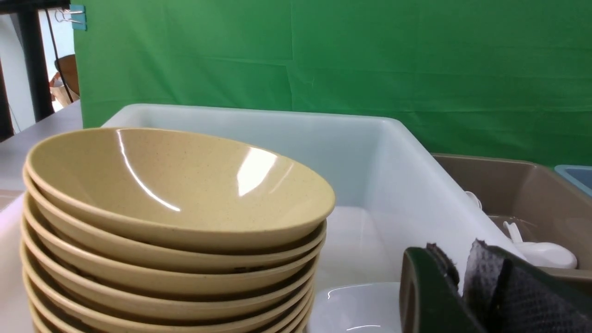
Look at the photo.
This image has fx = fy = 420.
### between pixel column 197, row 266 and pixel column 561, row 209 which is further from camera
That's pixel column 561, row 209.

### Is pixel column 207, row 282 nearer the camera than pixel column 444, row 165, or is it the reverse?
Pixel column 207, row 282 sits closer.

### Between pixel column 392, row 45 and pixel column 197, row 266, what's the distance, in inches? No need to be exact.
Approximately 19 inches.

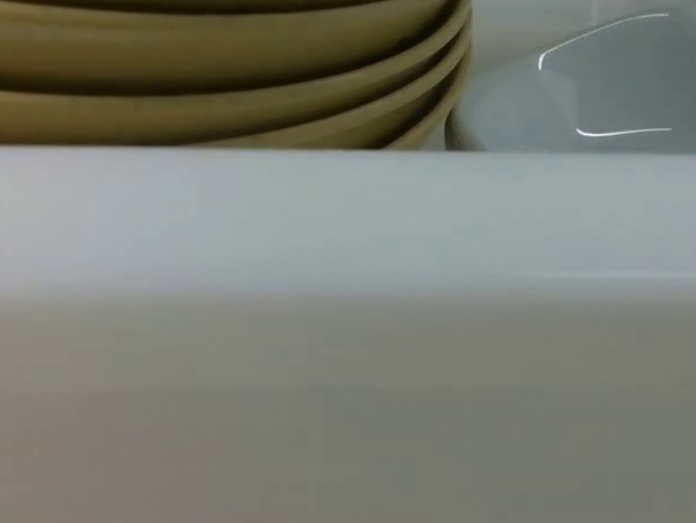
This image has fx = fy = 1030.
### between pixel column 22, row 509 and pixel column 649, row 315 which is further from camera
That's pixel column 22, row 509.

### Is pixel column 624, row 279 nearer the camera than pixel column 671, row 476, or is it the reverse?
Pixel column 624, row 279 sits closer.

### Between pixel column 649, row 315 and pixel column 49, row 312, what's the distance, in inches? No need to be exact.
Approximately 3 inches.

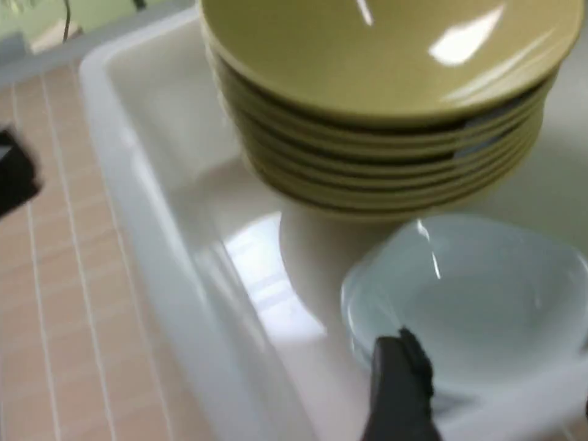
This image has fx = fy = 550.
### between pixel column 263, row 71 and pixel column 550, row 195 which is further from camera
That's pixel column 550, row 195.

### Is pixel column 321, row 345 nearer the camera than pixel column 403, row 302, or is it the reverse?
Pixel column 403, row 302 sits closer.

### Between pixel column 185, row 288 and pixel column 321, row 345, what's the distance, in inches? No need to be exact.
Approximately 6 inches.

